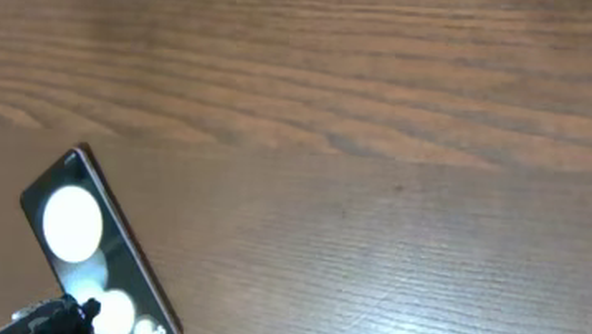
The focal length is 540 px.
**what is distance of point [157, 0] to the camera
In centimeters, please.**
The distance from the camera to point [157, 0] is 38.9 cm.

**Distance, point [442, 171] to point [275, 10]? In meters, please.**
As the crow flies, point [442, 171] to point [275, 10] is 0.151 m.

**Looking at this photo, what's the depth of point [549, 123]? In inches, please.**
In this image, the depth of point [549, 123] is roughly 11.1 in.

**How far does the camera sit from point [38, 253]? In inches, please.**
From the viewpoint of this photo, point [38, 253] is 17.0 in away.

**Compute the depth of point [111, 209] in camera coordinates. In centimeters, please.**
The depth of point [111, 209] is 39.7 cm.

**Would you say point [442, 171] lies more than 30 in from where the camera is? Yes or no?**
No.

